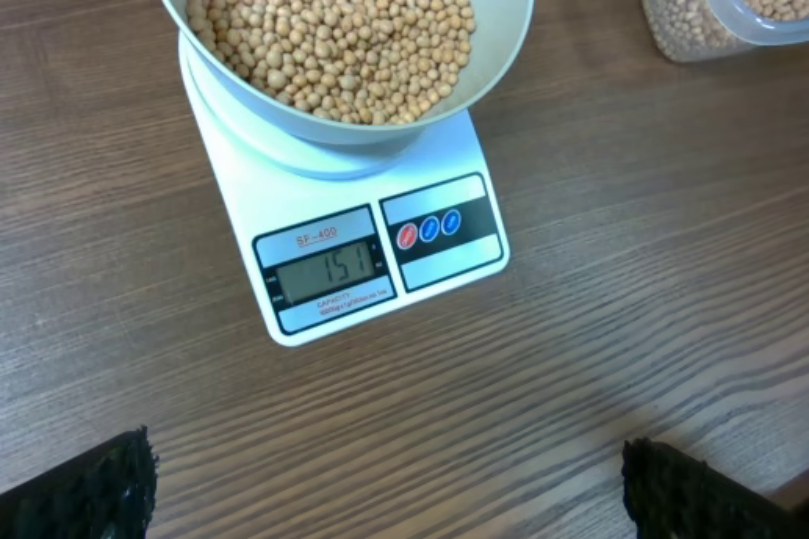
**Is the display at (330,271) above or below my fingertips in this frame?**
above

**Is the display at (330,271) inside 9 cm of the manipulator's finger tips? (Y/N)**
N

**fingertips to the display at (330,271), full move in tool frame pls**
left by 3.9 cm, down by 4.5 cm and forward by 18.4 cm

